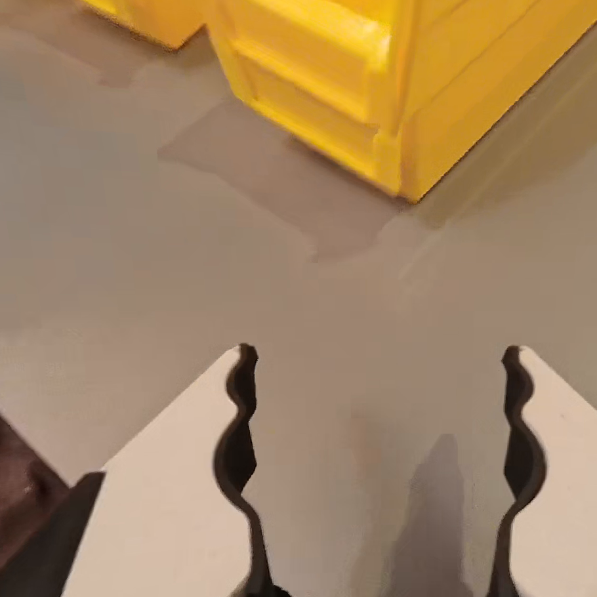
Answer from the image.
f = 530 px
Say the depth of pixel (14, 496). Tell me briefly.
28.2 centimeters from the camera.
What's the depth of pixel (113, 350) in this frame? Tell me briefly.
23.9 centimeters.
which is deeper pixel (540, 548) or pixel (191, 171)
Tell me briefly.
Farther: pixel (191, 171)
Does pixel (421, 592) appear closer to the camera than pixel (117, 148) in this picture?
Yes.
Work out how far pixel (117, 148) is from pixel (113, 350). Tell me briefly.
About 11.7 centimeters, straight-line.
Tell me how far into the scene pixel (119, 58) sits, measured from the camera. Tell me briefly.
34.6 centimeters, roughly.
